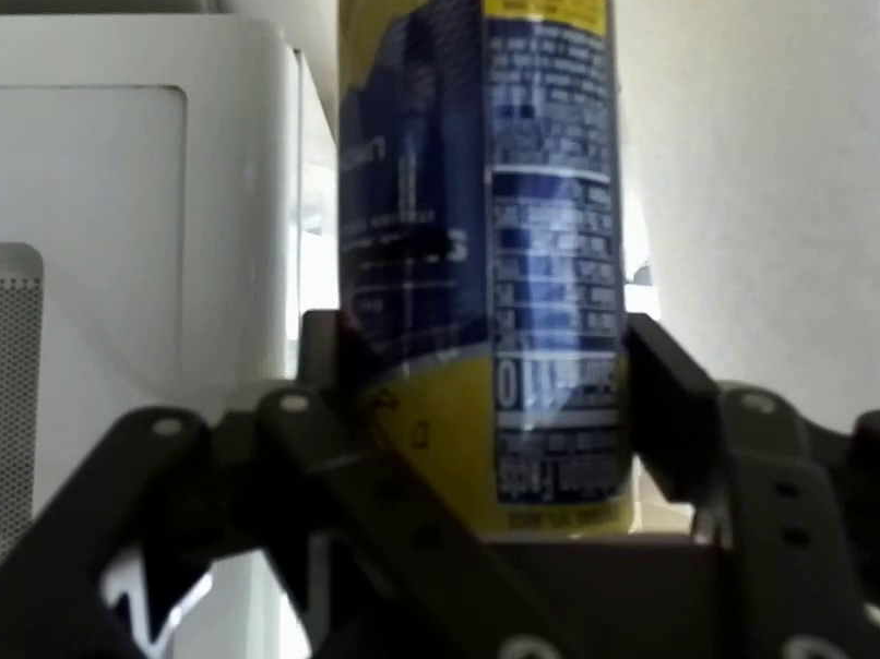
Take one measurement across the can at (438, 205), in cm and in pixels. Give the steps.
Physical size ≈ 5.1 cm
Opposite edges: (340, 209), (619, 199)
Size in the image = √((619 - 340)² + (209 - 199)²) = 279 px
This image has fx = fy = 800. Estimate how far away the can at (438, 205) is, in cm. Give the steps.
Depth = focal length × physical size / size in the image = 800 × 5.1 / 279 = 14.6 cm
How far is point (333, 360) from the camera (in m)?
0.140
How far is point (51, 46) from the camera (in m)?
0.203
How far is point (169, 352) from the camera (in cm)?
19.3
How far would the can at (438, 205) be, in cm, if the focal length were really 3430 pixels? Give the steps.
Depth = focal length × physical size / size in the image = 3430 × 5.1 / 279 = 62.7 cm
